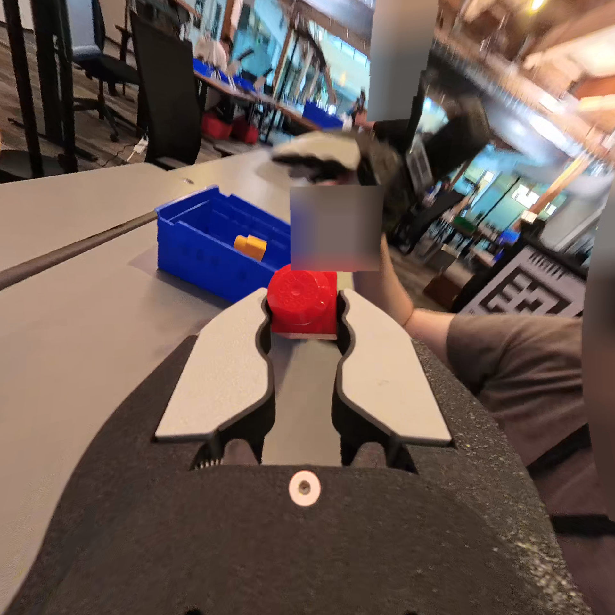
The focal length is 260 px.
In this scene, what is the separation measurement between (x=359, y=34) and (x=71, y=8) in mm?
6010

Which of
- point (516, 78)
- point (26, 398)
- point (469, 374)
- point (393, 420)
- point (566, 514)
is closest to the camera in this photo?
point (393, 420)

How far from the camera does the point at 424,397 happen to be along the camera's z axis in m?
0.072

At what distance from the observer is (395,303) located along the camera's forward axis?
0.467 m

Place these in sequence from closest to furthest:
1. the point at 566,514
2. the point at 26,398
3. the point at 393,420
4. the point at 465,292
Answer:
1. the point at 393,420
2. the point at 26,398
3. the point at 566,514
4. the point at 465,292

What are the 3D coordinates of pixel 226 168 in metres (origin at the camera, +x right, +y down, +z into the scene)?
(-0.343, -0.589, 1.089)

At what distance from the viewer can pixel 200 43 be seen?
3653mm

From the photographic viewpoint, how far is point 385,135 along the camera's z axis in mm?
263

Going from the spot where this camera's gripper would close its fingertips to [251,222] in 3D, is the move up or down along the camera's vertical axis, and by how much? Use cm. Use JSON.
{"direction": "up", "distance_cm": 17.6}

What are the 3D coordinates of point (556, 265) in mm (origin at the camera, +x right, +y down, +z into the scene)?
(621, -106, 642)

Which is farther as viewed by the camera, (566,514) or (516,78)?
(516,78)

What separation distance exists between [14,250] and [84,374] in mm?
213

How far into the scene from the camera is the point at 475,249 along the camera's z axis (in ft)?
10.043

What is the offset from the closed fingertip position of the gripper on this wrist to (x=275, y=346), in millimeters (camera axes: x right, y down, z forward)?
(-50, 72, 275)

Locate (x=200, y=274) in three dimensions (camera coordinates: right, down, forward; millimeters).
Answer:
(-173, -53, 418)

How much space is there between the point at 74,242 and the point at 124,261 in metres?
0.069

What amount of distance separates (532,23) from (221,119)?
4.799m

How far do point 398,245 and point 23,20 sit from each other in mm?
5642

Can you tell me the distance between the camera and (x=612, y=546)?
226 millimetres

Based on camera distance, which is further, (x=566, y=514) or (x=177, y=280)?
(x=177, y=280)

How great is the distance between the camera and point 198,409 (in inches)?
2.67

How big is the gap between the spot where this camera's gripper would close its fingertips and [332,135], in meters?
0.174

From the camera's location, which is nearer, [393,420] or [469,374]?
[393,420]

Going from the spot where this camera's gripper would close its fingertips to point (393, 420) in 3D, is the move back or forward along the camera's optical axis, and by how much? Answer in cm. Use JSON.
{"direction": "back", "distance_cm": 7.8}

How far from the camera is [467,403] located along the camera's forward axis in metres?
0.071

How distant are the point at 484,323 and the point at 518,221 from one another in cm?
517.3

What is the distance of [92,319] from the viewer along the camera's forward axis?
0.310 metres
